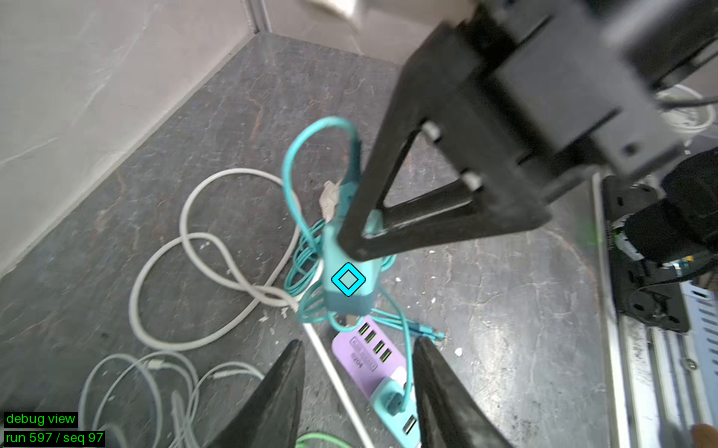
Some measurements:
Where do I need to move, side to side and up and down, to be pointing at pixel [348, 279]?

Left 0.4 cm, then up 0.4 cm.

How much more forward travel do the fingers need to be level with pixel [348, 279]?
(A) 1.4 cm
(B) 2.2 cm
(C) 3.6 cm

(C) 3.6 cm

